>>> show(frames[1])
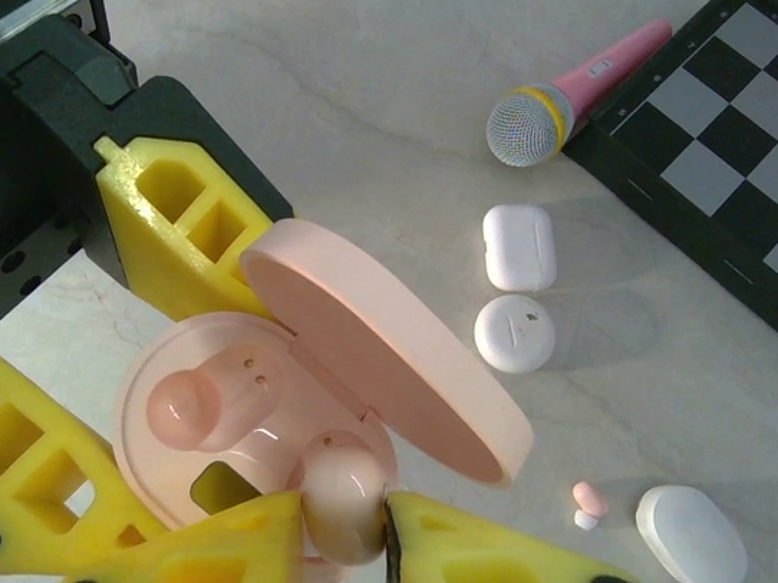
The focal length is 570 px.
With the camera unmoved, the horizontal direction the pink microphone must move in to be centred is left.
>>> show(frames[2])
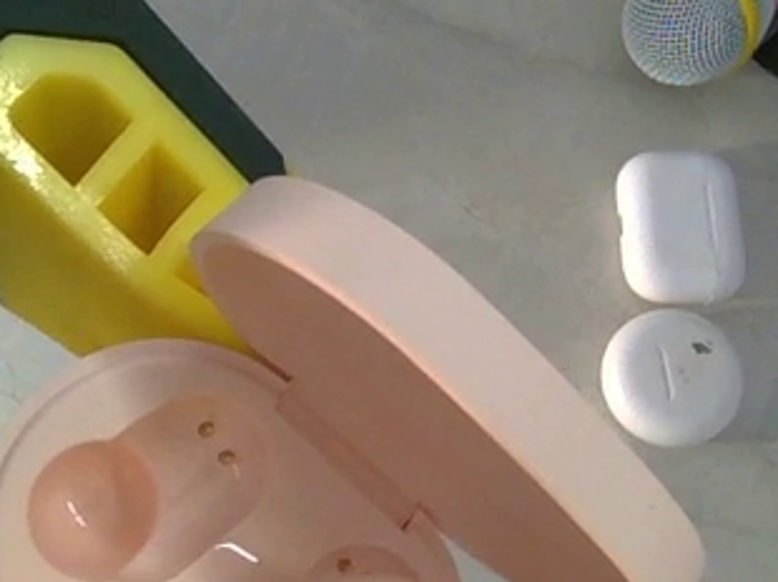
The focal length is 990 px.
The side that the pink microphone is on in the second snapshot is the right.
